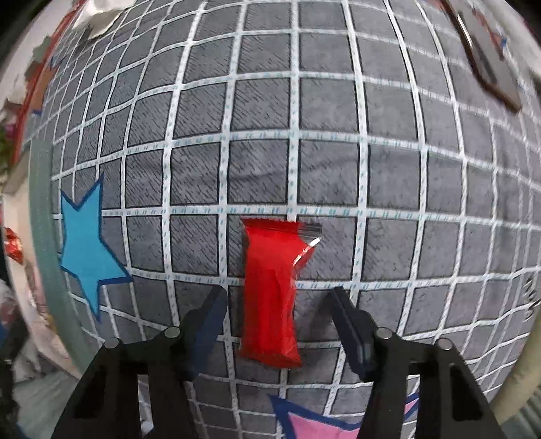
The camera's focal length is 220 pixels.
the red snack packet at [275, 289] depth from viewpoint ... 9.9 cm.
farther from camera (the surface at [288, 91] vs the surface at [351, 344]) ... The surface at [288, 91].
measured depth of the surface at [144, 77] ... 10.8 cm.
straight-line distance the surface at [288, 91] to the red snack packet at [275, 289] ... 9.9 cm.
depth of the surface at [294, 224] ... 10.1 cm.
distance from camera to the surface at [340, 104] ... 9.4 cm.
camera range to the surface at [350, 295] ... 10.0 cm.
